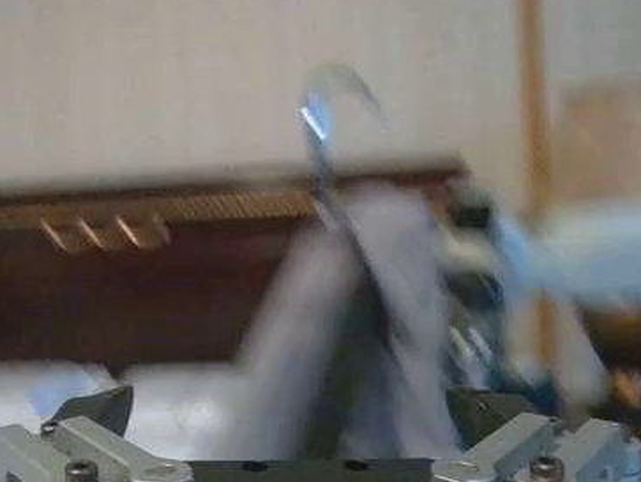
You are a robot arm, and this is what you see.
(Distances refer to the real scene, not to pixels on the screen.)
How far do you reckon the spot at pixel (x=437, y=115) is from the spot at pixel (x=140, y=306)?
3.4 feet.

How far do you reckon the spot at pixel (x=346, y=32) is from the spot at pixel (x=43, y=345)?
4.3 feet.

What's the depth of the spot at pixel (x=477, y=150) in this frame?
6.7 feet.

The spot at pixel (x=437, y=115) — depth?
6.8 feet.

